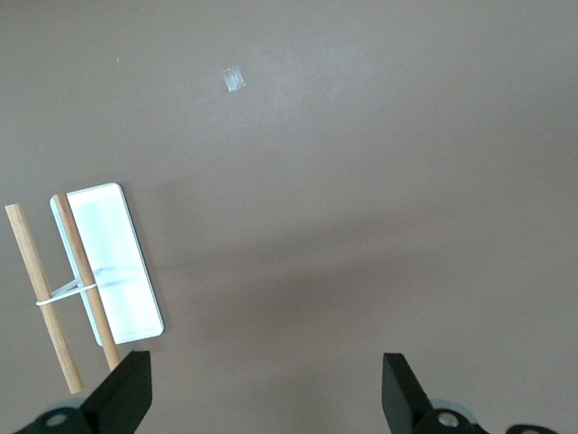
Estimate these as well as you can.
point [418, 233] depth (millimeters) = 572
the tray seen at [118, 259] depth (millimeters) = 587
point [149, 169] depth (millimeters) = 566
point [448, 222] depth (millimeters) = 568
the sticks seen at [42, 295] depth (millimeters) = 460
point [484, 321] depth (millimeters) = 594
